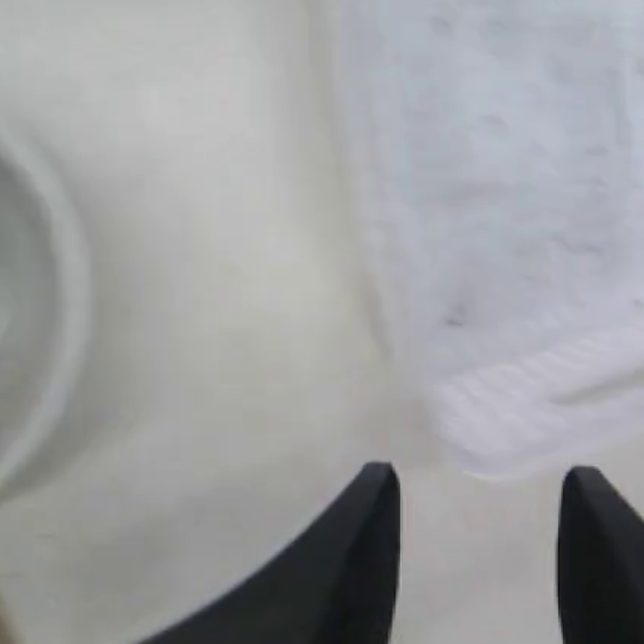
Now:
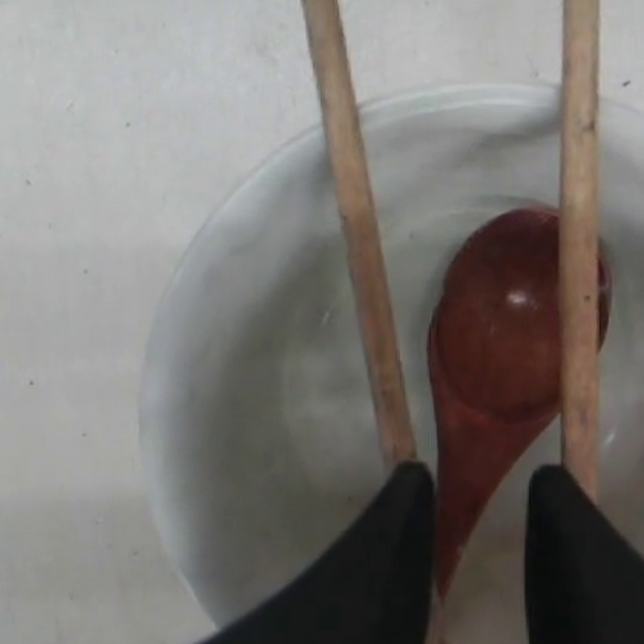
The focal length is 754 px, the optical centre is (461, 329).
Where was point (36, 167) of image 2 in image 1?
out of view
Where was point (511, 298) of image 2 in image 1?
out of view
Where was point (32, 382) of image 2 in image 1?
out of view
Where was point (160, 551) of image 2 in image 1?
out of view
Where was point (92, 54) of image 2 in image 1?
out of view
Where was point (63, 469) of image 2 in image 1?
out of view
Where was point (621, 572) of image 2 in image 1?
on the gripper
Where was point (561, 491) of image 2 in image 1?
on the gripper
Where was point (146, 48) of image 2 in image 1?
out of view
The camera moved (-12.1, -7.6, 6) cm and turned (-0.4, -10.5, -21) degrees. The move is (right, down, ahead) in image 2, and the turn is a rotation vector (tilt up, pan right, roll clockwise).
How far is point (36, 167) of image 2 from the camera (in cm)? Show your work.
Same point in image 1: out of view, so can't triangulate
Estimated depth ≈ 17.9 cm
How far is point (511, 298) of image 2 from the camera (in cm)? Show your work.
Same point in image 1: out of view, so can't triangulate
Estimated depth ≈ 16.7 cm
